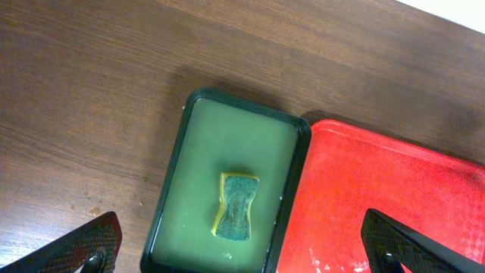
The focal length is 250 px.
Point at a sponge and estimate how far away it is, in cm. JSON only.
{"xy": [231, 227], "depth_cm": 35.2}
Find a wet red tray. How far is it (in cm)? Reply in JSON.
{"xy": [367, 171], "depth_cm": 42.2}
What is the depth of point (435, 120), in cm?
45.3
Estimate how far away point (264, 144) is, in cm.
39.0
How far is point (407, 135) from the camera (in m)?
0.44
